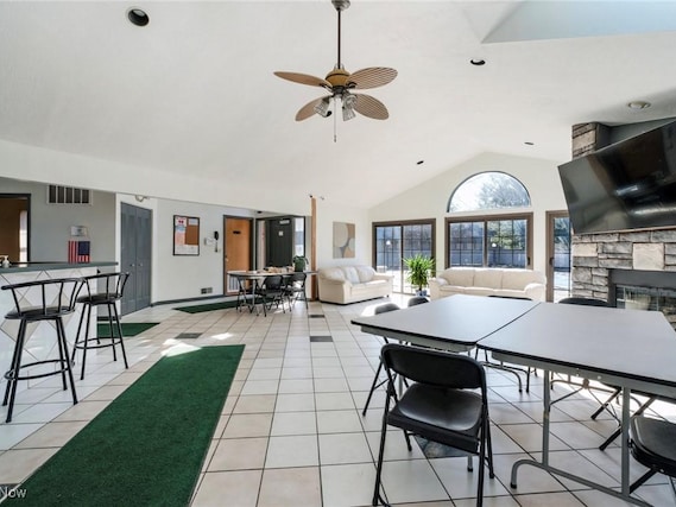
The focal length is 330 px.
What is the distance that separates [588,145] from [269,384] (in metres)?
4.58

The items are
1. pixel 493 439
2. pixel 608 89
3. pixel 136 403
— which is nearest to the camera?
pixel 493 439

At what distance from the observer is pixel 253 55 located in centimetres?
322

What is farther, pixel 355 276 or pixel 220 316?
pixel 355 276

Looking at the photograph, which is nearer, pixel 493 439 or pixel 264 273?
pixel 493 439

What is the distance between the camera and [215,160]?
5.05 metres

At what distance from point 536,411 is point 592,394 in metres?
0.72

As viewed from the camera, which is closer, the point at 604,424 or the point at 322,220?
the point at 604,424

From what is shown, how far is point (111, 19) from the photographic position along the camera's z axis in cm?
262

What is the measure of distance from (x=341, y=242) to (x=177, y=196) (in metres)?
4.19

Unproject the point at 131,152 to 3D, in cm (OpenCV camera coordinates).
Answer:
(-274, -134, 437)

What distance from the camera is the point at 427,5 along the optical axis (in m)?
2.66

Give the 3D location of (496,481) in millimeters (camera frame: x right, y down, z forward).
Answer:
(846, 1221, 1747)

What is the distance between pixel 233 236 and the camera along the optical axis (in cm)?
863

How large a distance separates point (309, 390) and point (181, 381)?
1.20 metres

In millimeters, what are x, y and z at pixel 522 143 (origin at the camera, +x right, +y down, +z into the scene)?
(3140, -1886, 5557)

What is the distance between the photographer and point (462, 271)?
23.1ft

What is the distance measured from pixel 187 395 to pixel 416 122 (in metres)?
4.71

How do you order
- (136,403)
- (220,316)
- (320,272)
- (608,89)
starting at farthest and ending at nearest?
(320,272), (220,316), (608,89), (136,403)

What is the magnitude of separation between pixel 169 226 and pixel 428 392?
6887mm

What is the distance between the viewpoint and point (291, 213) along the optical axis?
23.4ft

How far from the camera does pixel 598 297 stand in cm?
408

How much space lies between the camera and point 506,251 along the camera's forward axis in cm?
707
